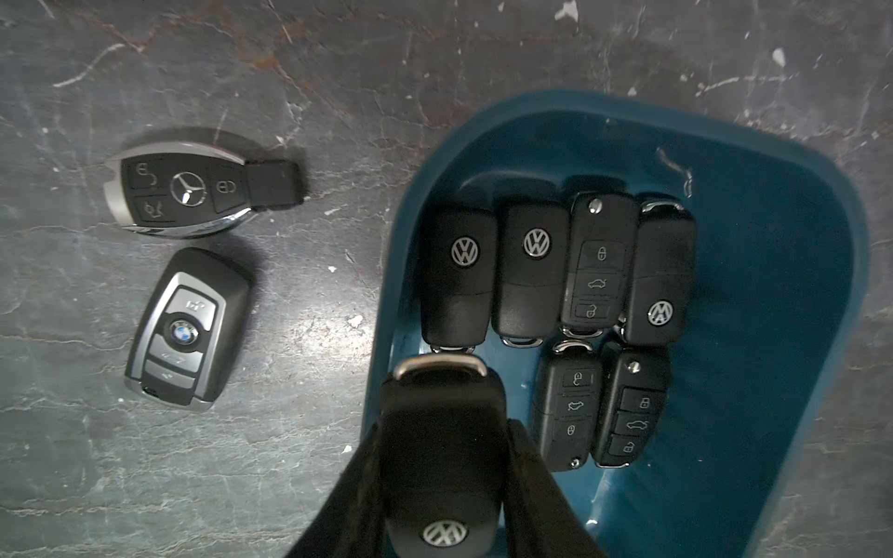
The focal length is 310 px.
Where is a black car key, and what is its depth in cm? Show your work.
Location: (637, 368)
Endpoints: (625, 464), (637, 347)
Span in pixels = sqrt((637 - 625)^2 + (464 - 347)^2) = 118 px
Physical span ≈ 6.5 cm
Distance = focal length * physical span / span in pixels = 310 * 6.5 / 118 = 17.1 cm
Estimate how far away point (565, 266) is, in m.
0.146
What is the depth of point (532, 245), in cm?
14.1
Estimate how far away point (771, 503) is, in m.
0.128
